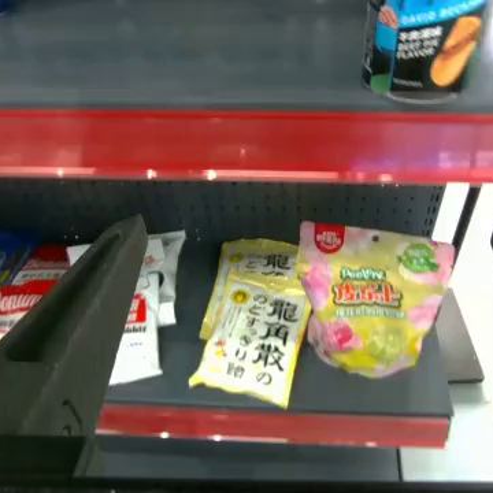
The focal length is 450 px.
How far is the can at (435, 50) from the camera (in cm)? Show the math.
Physical size ≈ 5.8 cm
Opposite edges: (364, 50), (475, 50)
Apparent size = 475 − 364 = 111 px
Depth = focal length × physical size / apparent size = 450 × 5.8 / 111 = 23.5 cm
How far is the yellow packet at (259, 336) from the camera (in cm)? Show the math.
Physical size ≈ 12.0 cm
Opposite edges: (215, 326), (299, 346)
Apparent size = √((299 − 215)² + (346 − 326)²) = 86 px
Depth = focal length × physical size / apparent size = 450 × 12.0 / 86 = 62.8 cm
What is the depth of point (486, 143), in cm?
25.5
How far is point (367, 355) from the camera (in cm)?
58.0
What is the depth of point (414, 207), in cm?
71.2
